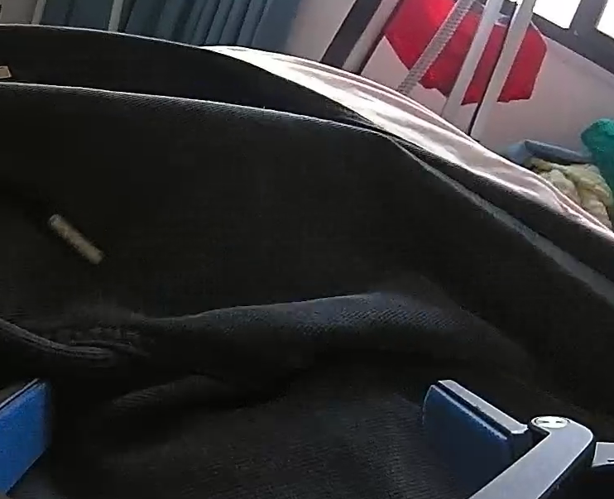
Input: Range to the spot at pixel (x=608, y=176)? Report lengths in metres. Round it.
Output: 1.5 m
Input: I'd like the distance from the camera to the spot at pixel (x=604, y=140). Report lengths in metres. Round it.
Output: 1.6 m
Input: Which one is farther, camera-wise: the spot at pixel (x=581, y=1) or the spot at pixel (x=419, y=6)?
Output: The spot at pixel (x=581, y=1)
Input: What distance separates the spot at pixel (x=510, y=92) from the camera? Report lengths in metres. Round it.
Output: 1.5 m
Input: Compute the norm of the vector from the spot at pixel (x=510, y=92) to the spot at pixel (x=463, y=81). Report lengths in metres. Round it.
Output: 0.2 m
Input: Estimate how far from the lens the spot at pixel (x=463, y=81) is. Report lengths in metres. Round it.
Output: 1.3 m
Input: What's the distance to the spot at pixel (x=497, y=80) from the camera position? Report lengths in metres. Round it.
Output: 1.2 m
